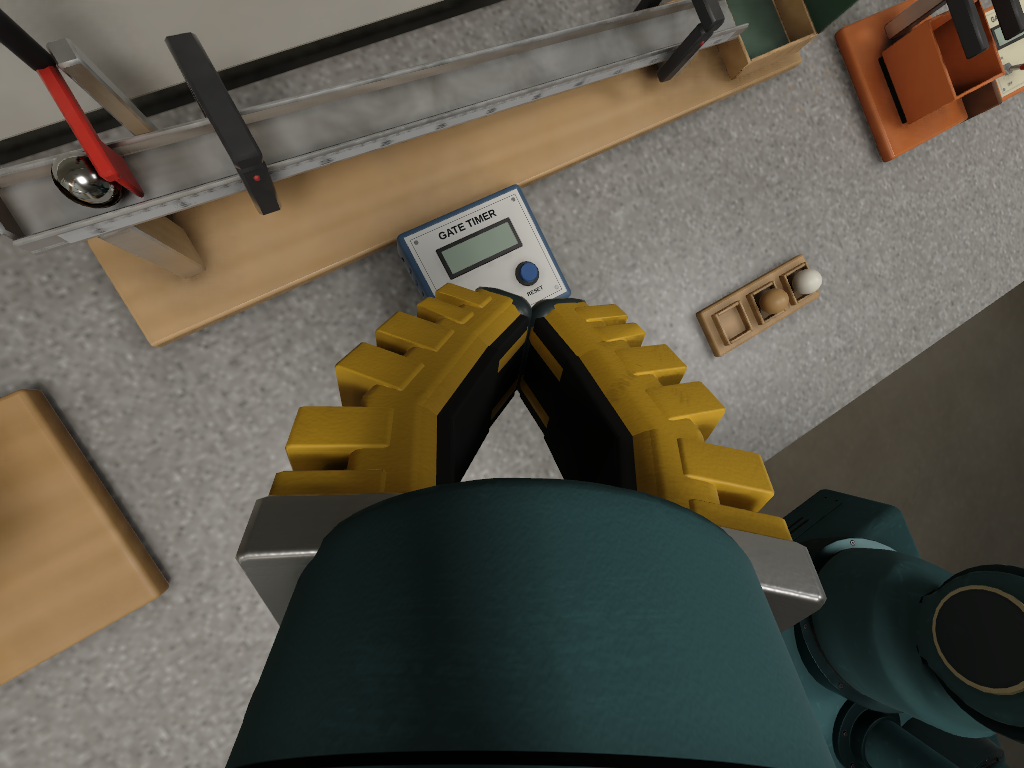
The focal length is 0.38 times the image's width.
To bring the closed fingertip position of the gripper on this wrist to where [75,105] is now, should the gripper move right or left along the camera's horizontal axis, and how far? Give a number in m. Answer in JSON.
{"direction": "left", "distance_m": 0.236}

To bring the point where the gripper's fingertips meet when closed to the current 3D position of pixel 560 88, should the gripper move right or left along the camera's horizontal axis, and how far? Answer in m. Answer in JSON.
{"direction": "right", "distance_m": 0.039}

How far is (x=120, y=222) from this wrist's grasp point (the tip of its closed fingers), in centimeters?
29.3

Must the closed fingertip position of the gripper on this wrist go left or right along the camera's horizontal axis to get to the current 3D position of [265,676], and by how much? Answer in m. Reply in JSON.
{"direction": "left", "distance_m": 0.029}

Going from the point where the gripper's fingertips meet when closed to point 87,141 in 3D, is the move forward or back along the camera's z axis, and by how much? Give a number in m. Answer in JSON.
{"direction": "forward", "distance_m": 0.107}

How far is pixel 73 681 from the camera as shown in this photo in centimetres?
36.0

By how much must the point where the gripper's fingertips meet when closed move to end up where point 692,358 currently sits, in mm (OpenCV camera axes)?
(213, -24, 386)

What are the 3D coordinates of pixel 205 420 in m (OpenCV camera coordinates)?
(-0.279, 0.033, 0.384)

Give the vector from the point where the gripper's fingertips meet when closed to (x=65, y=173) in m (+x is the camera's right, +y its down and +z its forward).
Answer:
(-0.246, -0.108, 0.111)

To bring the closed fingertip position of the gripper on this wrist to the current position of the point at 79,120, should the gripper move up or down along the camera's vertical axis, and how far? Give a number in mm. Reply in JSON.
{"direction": "up", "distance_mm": 133}

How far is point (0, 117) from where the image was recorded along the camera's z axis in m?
0.278

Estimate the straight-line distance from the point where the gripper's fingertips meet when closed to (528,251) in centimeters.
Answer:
31.1

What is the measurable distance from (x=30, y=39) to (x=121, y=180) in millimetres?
66

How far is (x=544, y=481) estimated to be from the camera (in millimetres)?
47

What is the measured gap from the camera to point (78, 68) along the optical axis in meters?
0.227

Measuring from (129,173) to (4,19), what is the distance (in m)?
0.071

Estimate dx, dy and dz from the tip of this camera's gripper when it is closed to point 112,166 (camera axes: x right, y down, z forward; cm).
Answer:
(-22.0, -11.1, 11.0)

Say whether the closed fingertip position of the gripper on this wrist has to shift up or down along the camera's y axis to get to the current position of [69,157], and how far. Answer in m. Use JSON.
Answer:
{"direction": "up", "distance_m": 0.117}

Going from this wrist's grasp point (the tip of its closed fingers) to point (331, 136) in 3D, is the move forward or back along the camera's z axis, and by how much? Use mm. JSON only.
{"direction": "forward", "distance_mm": 187}
